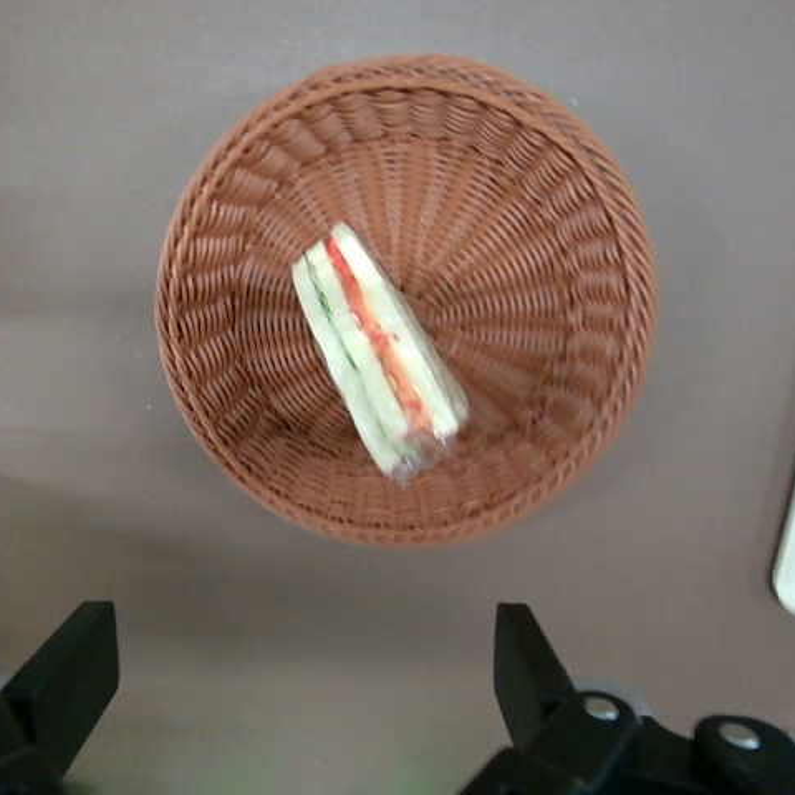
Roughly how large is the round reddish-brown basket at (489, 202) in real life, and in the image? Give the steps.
True size ≈ 29.1 cm
Edges: (231, 476), (582, 124)
Size in pixels = √((582 − 231)² + (476 − 124)²) = 497 px
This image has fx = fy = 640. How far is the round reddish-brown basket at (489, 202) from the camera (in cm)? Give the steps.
Depth = focal length × true size ÷ size in pixels = 640 × 29.1 ÷ 497 = 37.5 cm
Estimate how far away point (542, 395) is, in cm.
43.0
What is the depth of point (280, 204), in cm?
39.7
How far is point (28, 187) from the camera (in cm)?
41.3
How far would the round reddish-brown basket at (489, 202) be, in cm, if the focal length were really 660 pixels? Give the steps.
Depth = focal length × true size ÷ size in pixels = 660 × 29.1 ÷ 497 = 38.6 cm
